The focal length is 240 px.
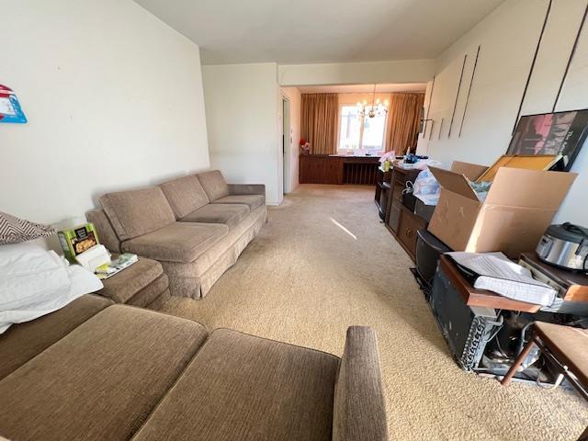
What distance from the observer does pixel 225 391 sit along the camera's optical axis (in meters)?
0.79

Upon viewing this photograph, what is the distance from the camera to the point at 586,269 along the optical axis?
1110 mm

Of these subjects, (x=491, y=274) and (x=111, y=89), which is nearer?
(x=491, y=274)

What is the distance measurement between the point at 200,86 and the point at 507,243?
148 inches

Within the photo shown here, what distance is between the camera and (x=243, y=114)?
14.1 ft

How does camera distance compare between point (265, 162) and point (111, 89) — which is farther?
point (265, 162)

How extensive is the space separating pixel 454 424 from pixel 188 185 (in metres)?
2.83

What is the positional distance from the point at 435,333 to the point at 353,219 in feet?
8.18

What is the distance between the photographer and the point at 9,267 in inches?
39.4

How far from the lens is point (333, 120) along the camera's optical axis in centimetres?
665

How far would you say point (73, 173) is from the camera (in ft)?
5.64

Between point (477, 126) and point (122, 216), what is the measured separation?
332 centimetres

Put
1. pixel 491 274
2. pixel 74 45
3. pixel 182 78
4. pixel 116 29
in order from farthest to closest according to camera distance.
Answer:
pixel 182 78 → pixel 116 29 → pixel 74 45 → pixel 491 274

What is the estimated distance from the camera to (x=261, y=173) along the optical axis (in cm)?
457

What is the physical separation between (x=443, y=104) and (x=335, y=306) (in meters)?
3.15

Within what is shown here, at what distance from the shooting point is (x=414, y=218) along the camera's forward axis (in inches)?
98.3

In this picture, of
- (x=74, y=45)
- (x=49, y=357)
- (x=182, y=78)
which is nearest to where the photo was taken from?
(x=49, y=357)

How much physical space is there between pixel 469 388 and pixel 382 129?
6677 mm

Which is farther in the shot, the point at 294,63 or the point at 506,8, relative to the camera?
the point at 294,63

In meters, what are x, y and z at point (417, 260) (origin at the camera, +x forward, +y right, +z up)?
(2.16, 1.13, -0.37)

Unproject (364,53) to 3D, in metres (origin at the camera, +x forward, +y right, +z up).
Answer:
(3.53, 1.05, 2.50)

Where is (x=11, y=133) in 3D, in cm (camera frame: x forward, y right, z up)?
(138, -166, 51)

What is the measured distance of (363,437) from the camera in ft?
1.52
